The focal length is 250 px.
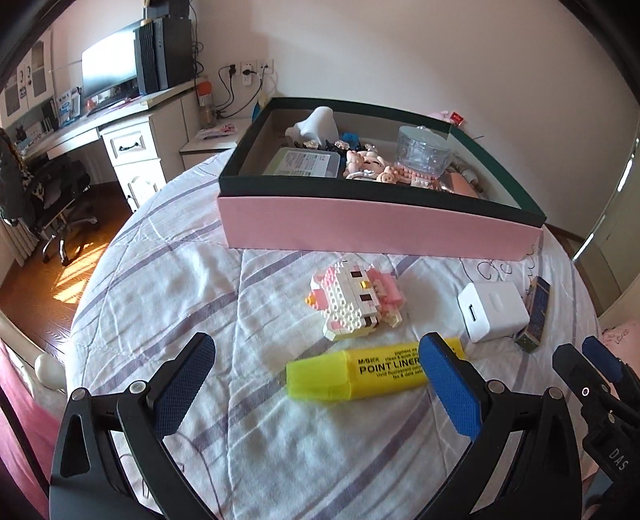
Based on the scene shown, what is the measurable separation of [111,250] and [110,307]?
0.215ft

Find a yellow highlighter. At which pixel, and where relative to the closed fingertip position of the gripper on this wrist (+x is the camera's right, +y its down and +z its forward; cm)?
(372, 374), offset (2.7, 1.8, -2.4)

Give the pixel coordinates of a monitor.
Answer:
(107, 68)

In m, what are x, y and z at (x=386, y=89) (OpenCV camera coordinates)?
(0.362, -0.878, 0.977)

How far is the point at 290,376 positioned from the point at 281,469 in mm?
47

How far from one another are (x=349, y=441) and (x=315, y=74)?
1317 mm

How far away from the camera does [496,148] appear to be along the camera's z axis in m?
1.115

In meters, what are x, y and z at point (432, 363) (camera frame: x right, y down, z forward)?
(0.050, 0.042, 0.090)

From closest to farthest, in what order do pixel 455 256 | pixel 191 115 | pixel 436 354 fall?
pixel 436 354 → pixel 455 256 → pixel 191 115

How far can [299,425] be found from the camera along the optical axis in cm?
9.8

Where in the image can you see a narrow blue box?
(536, 316)

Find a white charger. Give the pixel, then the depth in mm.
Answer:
[492,311], 126 mm

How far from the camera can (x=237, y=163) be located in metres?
0.157

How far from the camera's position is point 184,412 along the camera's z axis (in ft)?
0.232

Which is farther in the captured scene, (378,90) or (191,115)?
(378,90)

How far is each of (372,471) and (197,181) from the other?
270mm

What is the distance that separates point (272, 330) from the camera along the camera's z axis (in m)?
0.131

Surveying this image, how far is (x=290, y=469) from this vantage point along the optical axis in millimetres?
82

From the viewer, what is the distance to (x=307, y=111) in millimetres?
287

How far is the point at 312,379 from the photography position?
10.2 centimetres

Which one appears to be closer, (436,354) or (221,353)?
(436,354)

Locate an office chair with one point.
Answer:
[51,200]
